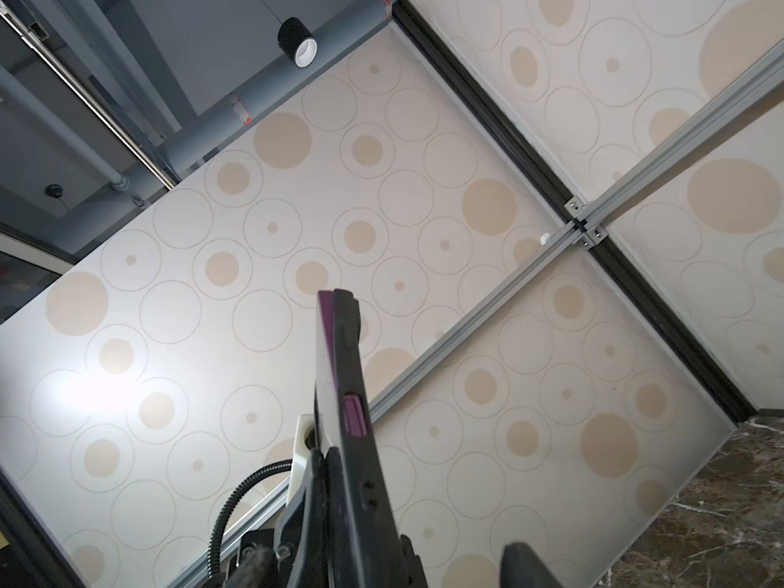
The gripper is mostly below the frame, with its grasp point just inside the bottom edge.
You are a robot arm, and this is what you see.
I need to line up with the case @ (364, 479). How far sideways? left by 6 mm
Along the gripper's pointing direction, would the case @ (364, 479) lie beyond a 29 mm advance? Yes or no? no
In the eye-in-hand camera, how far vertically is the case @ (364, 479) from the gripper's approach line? up by 13 mm
